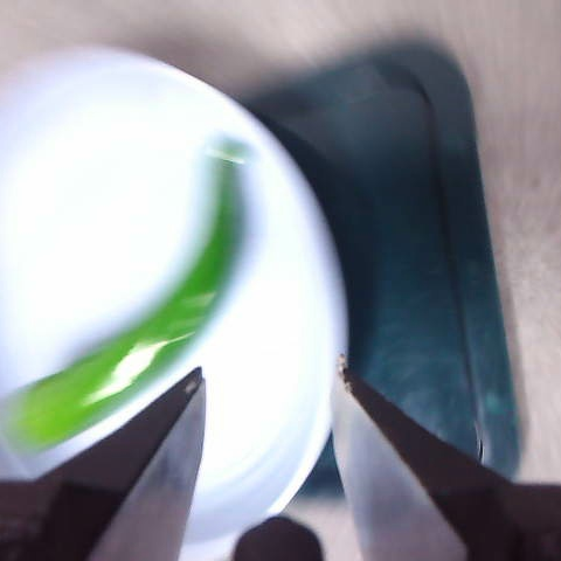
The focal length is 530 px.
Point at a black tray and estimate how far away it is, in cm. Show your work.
Pixel: (375, 129)
Opposite edges: (343, 63), (509, 474)
Size in the image = √((509 − 343)² + (474 − 63)²) = 443 px
True size ≈ 15.1 cm
Distance from the camera = focal length × true size ÷ size in the image = 530 × 15.1 ÷ 443 = 18.1 cm
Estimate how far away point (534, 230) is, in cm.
16.9
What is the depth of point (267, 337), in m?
0.206
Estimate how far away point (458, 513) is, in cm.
6.7
